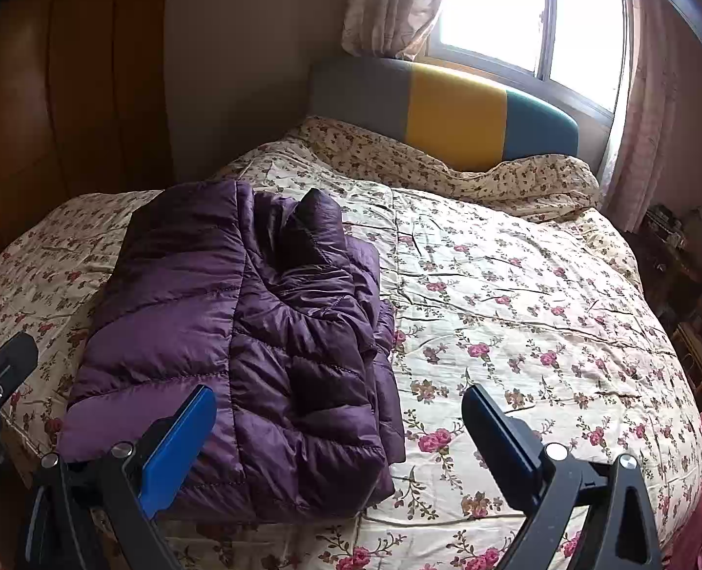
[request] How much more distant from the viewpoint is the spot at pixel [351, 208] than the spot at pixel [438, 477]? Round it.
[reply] 33 cm
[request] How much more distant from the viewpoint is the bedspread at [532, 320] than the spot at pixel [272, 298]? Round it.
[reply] 19 cm
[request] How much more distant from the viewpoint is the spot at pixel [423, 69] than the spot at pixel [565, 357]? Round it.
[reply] 58 cm
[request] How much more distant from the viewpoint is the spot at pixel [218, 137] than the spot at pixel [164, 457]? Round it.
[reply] 127 cm
